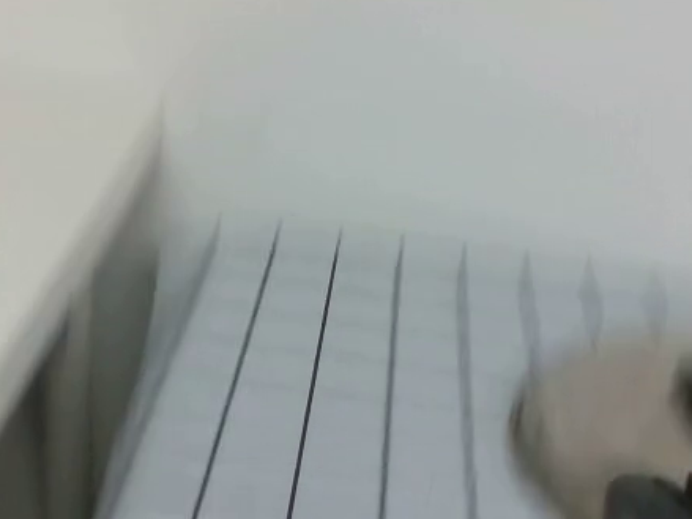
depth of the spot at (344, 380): 61.0 cm.
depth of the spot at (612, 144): 72.5 cm.
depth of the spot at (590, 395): 59.2 cm.
